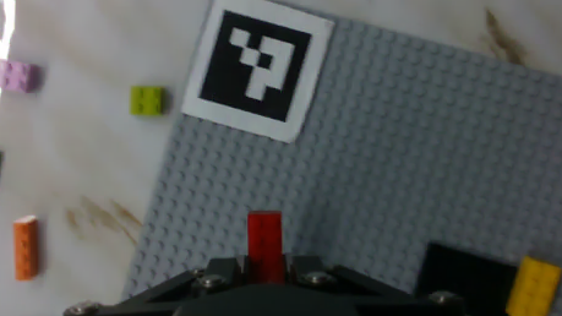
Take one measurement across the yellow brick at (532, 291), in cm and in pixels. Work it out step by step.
True size ~ 2.0 cm
Edges: (513, 285), (552, 298)
Size in the image = sqrt((552 - 513)**2 + (298 - 285)**2) = 41 px
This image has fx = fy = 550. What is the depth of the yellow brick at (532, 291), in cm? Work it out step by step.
Distance = focal length * true size / size in the image = 550 * 2.0 / 41 = 26.8 cm
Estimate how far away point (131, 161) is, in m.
0.30
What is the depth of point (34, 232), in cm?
29.6
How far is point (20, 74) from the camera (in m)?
0.29
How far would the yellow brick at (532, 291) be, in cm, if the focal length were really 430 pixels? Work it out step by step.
Distance = focal length * true size / size in the image = 430 * 2.0 / 41 = 21.0 cm
